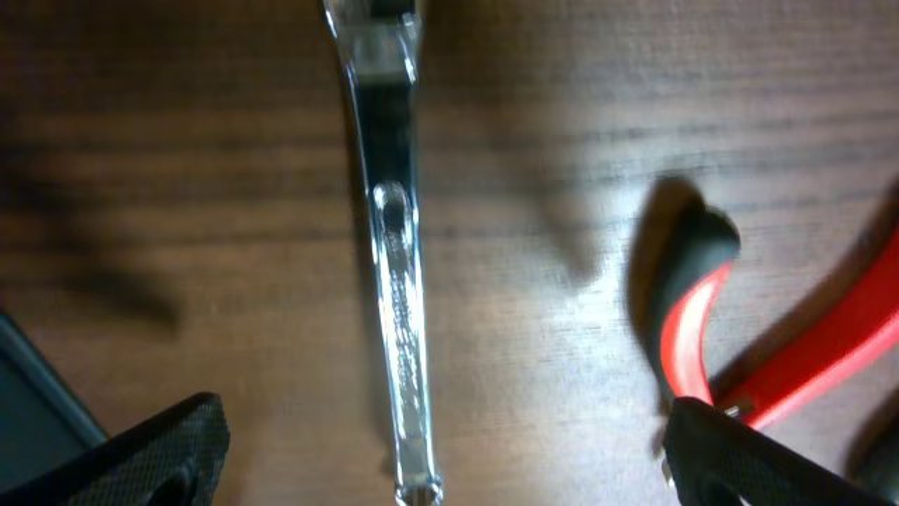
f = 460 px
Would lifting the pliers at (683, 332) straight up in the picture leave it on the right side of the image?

Yes

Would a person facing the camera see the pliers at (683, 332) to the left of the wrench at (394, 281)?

Yes

